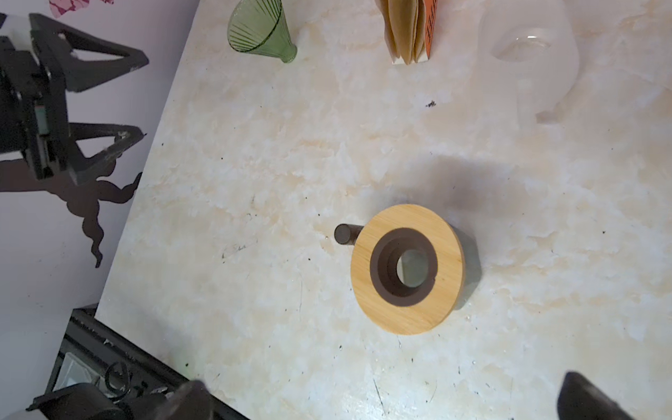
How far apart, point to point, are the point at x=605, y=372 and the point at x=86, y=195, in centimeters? 82.1
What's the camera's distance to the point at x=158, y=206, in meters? 0.665
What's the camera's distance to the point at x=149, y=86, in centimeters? 75.7
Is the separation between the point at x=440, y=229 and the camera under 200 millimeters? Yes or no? no
